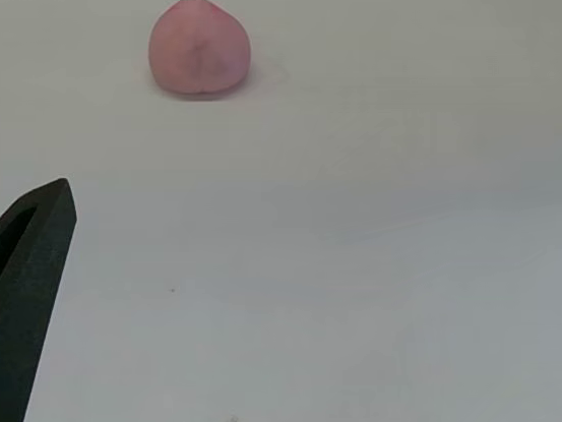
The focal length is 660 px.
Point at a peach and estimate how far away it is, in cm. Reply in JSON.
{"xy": [198, 46], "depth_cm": 39.6}
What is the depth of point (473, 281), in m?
0.306
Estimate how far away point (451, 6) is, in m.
0.486
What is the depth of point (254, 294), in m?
0.304
